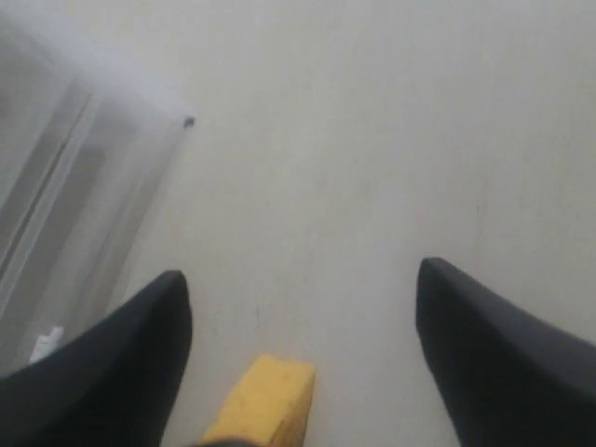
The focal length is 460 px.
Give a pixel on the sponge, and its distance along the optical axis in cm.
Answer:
(264, 399), 21.1 cm

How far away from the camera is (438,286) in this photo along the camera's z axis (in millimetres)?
109

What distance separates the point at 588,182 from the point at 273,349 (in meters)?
0.171

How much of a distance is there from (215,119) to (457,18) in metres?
0.167

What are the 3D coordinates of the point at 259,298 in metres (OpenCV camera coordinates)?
(-0.020, 0.053, 0.253)

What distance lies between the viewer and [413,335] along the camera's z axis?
106mm

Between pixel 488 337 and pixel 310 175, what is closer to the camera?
pixel 488 337

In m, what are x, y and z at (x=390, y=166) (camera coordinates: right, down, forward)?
(0.052, -0.020, 0.253)

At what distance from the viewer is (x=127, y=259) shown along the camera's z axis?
0.300 metres

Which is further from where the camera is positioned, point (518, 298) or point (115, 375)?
point (518, 298)

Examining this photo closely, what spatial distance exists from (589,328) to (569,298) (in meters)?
0.014

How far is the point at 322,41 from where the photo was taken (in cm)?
30.9

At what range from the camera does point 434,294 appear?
108 millimetres

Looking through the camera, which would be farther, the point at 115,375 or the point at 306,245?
the point at 306,245

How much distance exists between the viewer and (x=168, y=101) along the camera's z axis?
0.330 metres

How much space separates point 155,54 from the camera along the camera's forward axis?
37.2 cm

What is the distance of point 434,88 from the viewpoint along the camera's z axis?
0.263 m

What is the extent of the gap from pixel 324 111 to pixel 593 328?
179 millimetres
